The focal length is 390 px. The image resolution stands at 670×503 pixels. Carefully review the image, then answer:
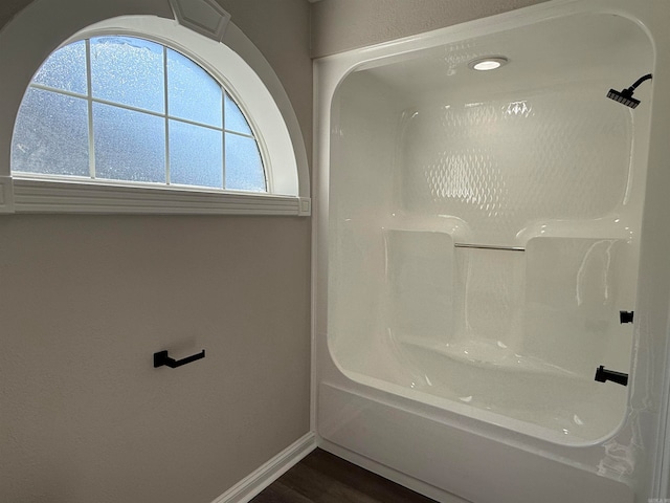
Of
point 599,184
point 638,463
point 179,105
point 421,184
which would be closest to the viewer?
point 638,463

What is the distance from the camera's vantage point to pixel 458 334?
229 cm

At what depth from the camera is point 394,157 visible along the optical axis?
2443 mm

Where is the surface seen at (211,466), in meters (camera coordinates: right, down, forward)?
(-0.49, 0.86, 1.55)

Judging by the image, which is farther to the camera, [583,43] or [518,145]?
[518,145]

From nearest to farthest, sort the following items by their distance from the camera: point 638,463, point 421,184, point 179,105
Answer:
point 638,463
point 179,105
point 421,184

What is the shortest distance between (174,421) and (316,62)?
1696 millimetres

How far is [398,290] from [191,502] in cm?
153

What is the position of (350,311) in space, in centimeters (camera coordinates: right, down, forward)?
(8, 34, 216)

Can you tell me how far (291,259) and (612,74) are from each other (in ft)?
5.70

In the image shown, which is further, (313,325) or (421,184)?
(421,184)

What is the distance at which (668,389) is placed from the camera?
1.11 metres

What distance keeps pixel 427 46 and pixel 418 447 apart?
5.53ft

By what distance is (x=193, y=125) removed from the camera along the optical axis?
1598 mm

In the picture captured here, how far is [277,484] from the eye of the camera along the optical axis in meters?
1.78

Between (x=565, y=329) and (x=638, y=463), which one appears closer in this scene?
(x=638, y=463)

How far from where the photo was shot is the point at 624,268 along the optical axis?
1.79 meters

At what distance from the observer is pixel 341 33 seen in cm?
177

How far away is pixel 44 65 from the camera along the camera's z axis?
3.88 ft

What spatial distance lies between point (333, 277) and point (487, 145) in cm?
115

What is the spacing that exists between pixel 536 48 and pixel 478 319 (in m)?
1.38

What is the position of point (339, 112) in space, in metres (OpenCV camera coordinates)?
(0.02, -0.70, 1.94)

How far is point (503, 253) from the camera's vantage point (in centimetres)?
216
